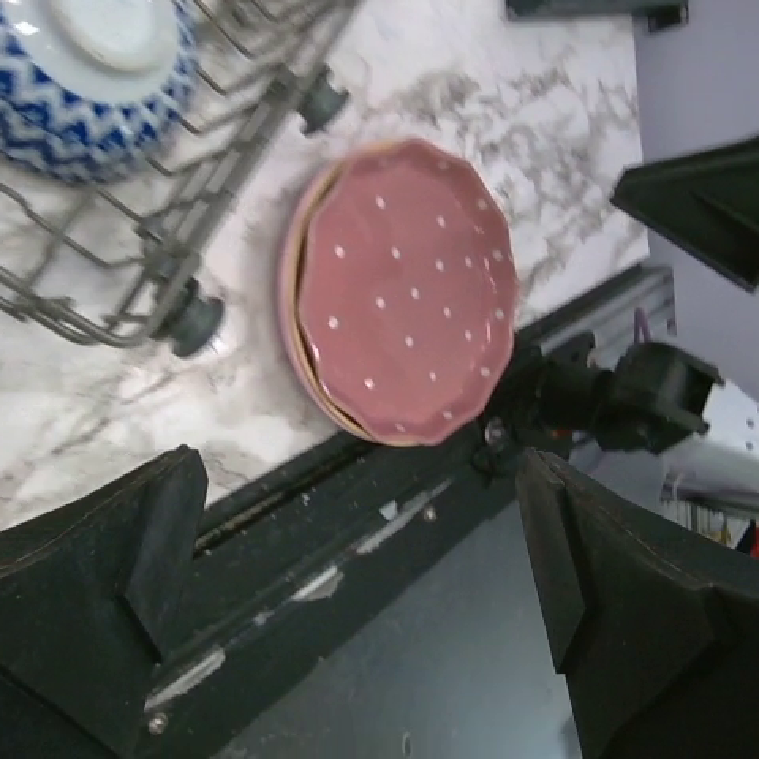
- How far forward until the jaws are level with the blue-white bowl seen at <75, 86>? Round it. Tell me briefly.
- Around 16 cm to go.
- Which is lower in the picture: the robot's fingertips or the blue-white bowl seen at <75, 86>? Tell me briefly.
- The robot's fingertips are lower in the picture.
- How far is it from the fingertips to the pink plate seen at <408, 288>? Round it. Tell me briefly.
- 28 cm from the fingertips.
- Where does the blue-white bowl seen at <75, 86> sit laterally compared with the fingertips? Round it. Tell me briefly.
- From here, 11 cm to the left.
